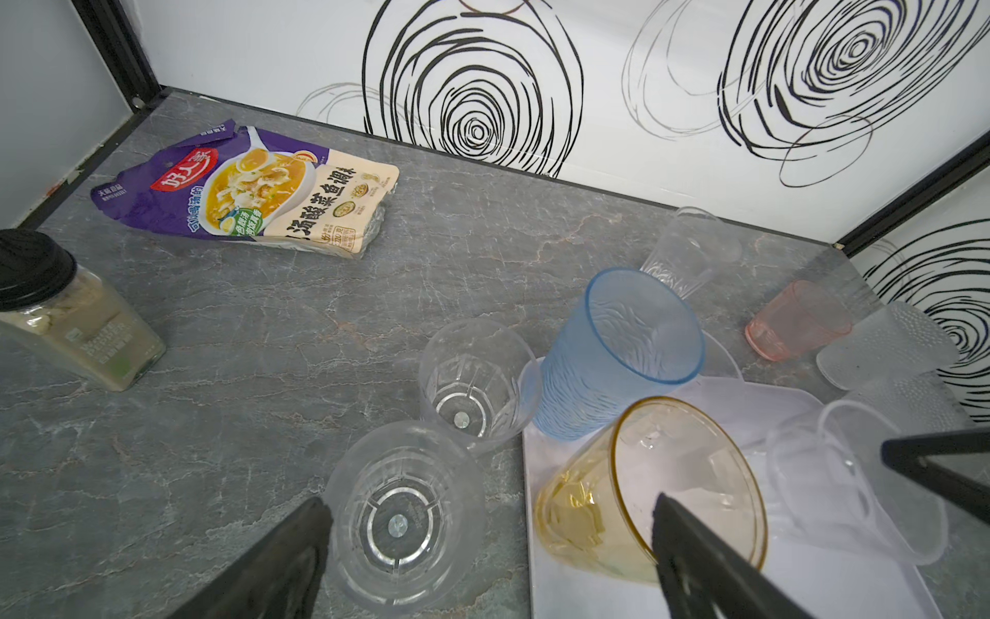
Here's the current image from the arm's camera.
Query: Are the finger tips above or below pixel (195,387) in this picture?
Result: below
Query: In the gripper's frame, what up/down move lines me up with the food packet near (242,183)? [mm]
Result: 38 millimetres up
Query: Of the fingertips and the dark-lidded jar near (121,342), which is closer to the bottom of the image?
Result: the fingertips
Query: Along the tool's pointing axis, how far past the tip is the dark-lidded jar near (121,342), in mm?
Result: about 136 millimetres
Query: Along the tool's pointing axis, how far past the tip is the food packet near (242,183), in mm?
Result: about 309 millimetres
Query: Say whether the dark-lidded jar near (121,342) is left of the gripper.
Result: yep
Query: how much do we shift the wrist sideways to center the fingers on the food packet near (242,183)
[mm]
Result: 254 millimetres left
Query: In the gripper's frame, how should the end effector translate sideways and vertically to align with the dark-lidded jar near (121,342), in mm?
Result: 248 millimetres left / 33 millimetres down
